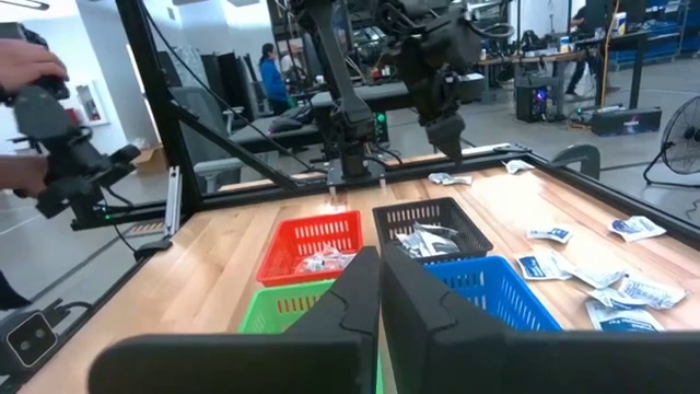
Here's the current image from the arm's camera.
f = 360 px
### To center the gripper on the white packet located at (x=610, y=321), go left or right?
Right

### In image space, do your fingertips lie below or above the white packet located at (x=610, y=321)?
Above

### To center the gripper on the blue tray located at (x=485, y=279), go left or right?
Right

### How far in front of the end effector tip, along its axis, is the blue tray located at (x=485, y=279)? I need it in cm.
About 19.0 centimeters

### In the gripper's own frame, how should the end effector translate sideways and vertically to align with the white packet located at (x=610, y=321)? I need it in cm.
Right: 21.8 centimeters, down: 15.2 centimeters

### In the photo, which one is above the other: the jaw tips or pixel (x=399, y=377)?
The jaw tips

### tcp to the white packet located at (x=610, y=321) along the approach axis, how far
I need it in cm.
About 15.4 centimeters

